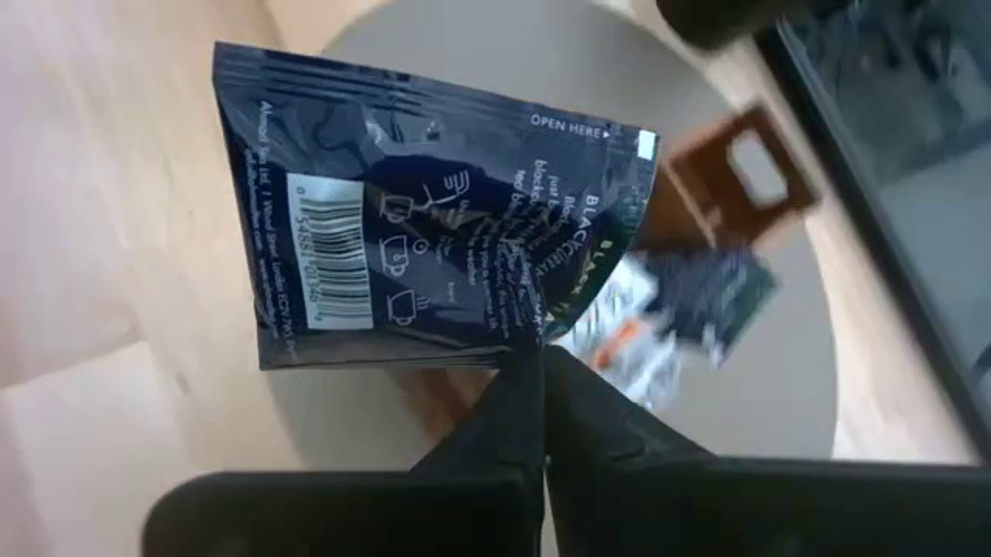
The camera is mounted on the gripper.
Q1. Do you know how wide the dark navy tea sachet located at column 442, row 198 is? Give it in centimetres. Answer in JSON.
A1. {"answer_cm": 7.1}

